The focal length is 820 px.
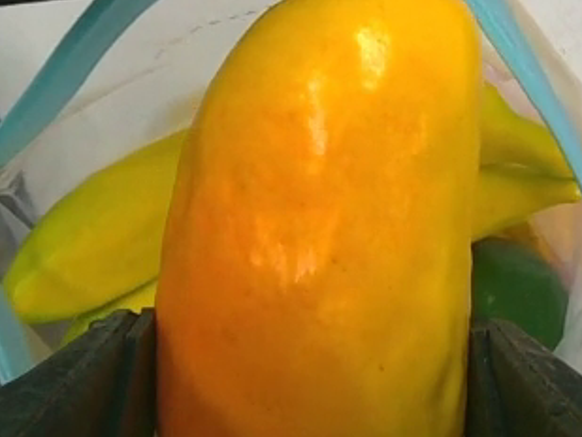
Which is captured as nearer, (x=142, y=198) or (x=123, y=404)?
(x=123, y=404)

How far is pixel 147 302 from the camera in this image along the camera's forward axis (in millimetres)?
228

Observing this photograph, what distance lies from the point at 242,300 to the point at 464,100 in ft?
0.149

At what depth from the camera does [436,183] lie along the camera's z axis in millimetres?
123

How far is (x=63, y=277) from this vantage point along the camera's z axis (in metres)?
0.219

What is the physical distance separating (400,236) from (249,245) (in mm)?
22

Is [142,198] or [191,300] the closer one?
[191,300]

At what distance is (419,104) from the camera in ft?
0.398

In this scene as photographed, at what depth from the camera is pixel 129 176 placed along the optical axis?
0.742 ft

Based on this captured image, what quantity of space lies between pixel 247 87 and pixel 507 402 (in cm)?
6.0

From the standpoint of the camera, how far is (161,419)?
0.439ft

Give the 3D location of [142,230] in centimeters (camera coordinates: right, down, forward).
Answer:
(-3.9, 0.3, 22.1)

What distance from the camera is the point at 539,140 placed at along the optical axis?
25.6 centimetres

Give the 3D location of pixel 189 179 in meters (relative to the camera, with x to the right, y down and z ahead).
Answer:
(-0.016, -0.006, 0.132)

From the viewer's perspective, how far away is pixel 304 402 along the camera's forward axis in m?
0.120

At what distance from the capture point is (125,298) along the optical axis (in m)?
0.229

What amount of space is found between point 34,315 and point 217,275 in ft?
0.371

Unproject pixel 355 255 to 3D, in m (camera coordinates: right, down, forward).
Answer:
(0.009, 0.005, 0.119)

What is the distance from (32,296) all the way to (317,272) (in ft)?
0.406

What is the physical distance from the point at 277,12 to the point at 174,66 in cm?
29.2
